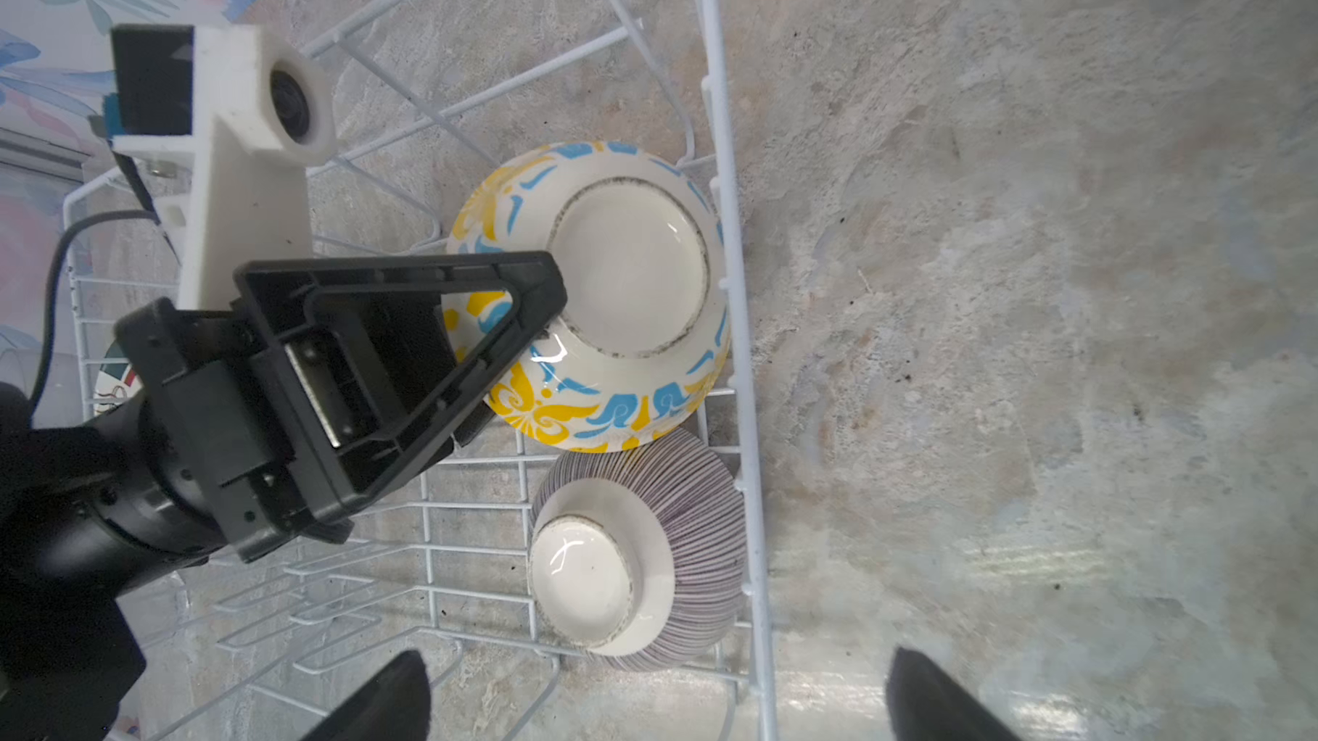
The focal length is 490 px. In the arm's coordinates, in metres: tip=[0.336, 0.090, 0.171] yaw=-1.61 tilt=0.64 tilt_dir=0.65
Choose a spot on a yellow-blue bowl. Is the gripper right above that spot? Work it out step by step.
Yellow-blue bowl: pixel (633, 280)
Going straight down, the gripper lands at: (793, 513)
Error right in the image ~ -0.034 m
Error up in the image ~ 0.088 m
Image right, in the arm's axes = (cos(yaw), sin(yaw)) = (cos(-1.61), sin(-1.61)) = (-0.039, -0.999)
Image up, in the arm's axes = (-sin(yaw), cos(yaw)) = (0.999, -0.039)
Move = error right * image right + error up * image up = -0.034 * (-0.039, -0.999) + 0.088 * (0.999, -0.039) = (0.089, 0.031) m
Target = tip + move = (0.336, 0.090) + (0.089, 0.031) = (0.425, 0.121) m
Distance to move = sqrt(0.089**2 + 0.031**2) = 0.094 m
Lined up (within 0.02 m)? 0.094 >= 0.02, so no
